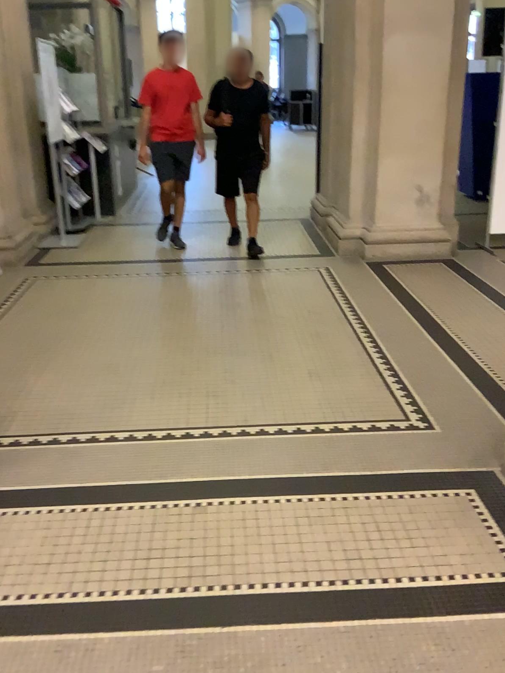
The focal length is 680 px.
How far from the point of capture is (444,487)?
2529 millimetres

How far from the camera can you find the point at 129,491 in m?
2.53

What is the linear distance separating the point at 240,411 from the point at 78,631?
1.38m

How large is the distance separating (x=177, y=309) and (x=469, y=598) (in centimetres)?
286

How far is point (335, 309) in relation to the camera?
442 centimetres

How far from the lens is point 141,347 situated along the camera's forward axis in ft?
12.6

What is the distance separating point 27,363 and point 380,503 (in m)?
2.12

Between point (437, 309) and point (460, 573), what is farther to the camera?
point (437, 309)

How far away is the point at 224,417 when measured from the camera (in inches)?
121

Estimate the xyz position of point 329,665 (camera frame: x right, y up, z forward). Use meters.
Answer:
(0.20, -0.84, 1.79)

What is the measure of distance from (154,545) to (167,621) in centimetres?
35

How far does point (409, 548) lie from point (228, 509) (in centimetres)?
62

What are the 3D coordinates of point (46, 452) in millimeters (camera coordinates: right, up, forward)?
(-845, -477, 2796)

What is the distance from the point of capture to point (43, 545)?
2.24 metres

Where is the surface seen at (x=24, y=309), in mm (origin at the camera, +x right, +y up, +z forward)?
(-1541, 181, 4547)

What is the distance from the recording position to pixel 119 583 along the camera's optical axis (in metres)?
2.07

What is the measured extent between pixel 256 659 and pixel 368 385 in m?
1.75

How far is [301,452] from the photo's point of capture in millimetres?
2764

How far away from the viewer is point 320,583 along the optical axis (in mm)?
2067
